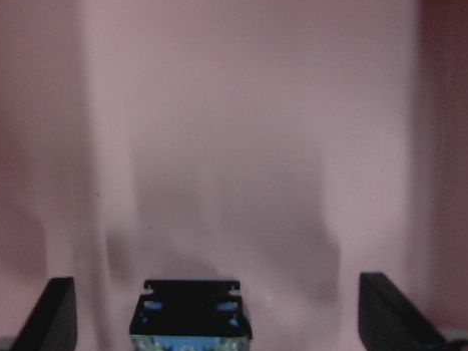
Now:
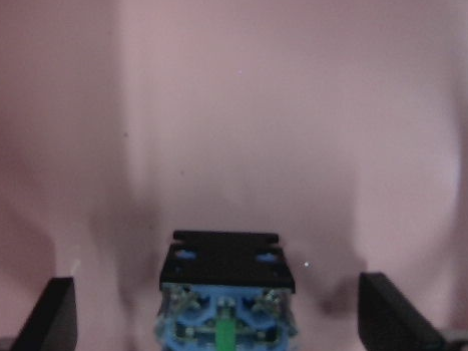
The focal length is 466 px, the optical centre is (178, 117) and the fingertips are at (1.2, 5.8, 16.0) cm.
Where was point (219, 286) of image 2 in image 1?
[180, 337]
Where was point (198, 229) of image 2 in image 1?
[167, 278]
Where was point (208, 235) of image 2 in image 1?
[176, 283]
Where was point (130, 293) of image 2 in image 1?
[107, 335]
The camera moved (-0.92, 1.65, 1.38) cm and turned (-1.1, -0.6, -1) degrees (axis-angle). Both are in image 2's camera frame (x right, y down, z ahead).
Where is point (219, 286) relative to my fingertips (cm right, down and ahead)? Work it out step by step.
Same point in image 1: (180, 337)
Lens distortion: small
Corrected for the turn = (180, 337) rotated by (1.1, 0.6, 1) degrees = (181, 326)
Parallax in y = 326 - 286 = 40 px
Pixels from centre = 326 - 117 = 209 px
Depth = (focal length × move down - pixels from centre × move ahead) / parallax = (466 × 1.65 - 209 × 1.38) / 40 = (768.9 - 288.42) / 40 = 480.48 / 40 = 12.0 cm
Right of the camera = (x - centre x) × depth / focal length = (219 - 178) × 12.0 / 466 = 1.1 cm
Down from the camera = (y - centre y) × depth / focal length = (286 - 117) × 12.0 / 466 = 4.4 cm
Offset = (right, down, depth) - fingertips = (1.1, 4.4, 12.0) - (1.2, 5.8, 16.0) = (-0.1, -1.4, -4.0) cm
Would the fingertips close on that exact spot? no
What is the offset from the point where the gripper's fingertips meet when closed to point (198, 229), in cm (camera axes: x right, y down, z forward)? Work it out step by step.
Same point in image 1: (167, 278)
Lens distortion: small
Corrected for the turn = (167, 278) rotated by (1.1, 0.6, 1) degrees = (169, 268)
Parallax in y = 268 - 229 = 39 px
Pixels from centre = 268 - 117 = 151 px
Depth = (focal length × move down - pixels from centre × move ahead) / parallax = (466 × 1.65 - 151 × 1.38) / 39 = (768.9 - 208.38) / 39 = 560.52 / 39 = 14.4 cm
Right of the camera = (x - centre x) × depth / focal length = (198 - 178) × 14.4 / 466 = 0.6 cm
Down from the camera = (y - centre y) × depth / focal length = (229 - 117) × 14.4 / 466 = 3.5 cm
Offset = (right, down, depth) - fingertips = (0.6, 3.5, 14.4) - (1.2, 5.8, 16.0) = (-0.6, -2.3, -1.6) cm
Would the fingertips close on that exact spot? no
